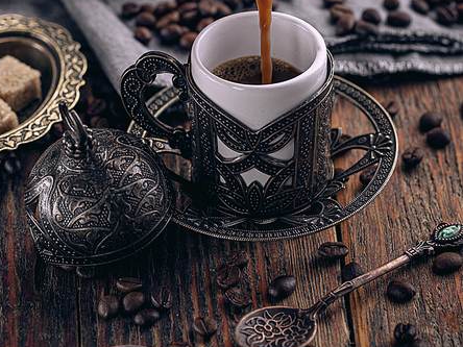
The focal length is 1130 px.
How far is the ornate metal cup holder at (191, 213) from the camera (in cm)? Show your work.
Edges: (127, 130), (389, 118)
True size ≈ 11.8 cm
Apparent size = √((389 − 127)² + (130 − 118)²) = 262 px
Distance = focal length × true size / apparent size = 1130 × 11.8 / 262 = 50.9 cm
